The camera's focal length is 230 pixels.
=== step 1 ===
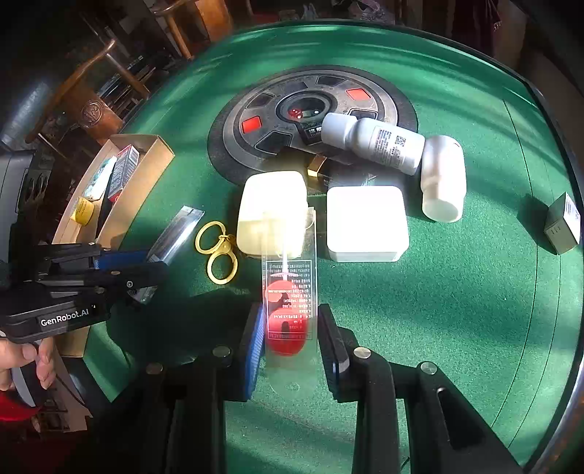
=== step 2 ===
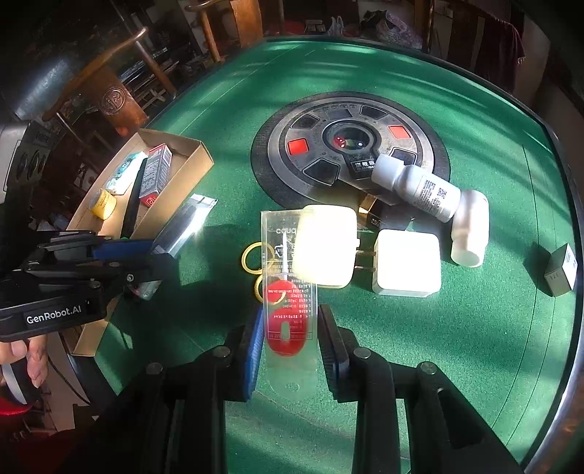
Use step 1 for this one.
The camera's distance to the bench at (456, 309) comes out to 4.6 inches.
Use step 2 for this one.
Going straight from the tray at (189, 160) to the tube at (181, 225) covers 3.9 inches.
